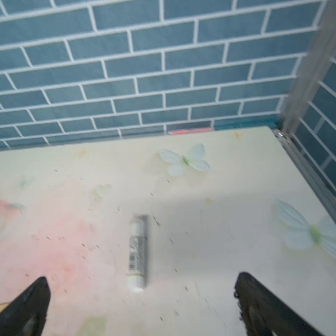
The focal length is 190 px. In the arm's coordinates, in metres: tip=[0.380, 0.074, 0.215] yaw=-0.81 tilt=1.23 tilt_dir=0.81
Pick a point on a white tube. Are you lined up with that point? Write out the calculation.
White tube: pixel (138, 252)
Going straight down, the gripper lands at: (160, 334)
Gap right in the image ≈ -0.024 m
Gap up in the image ≈ 0.088 m
Image right, in the arm's axes = (cos(yaw), sin(yaw)) = (cos(-0.81), sin(-0.81)) = (0.689, -0.724)
Image up, in the arm's axes = (-sin(yaw), cos(yaw)) = (0.724, 0.689)
Move = gap right × image right + gap up × image up = -0.024 × (0.689, -0.724) + 0.088 × (0.724, 0.689) = (0.047, 0.078) m
Target = tip + move = (0.380, 0.074) + (0.047, 0.078) = (0.427, 0.152) m
Length of the move = √(0.047² + 0.078²) = 0.091 m
Lined up (within 0.02 m)? 0.091 ≥ 0.02, so no
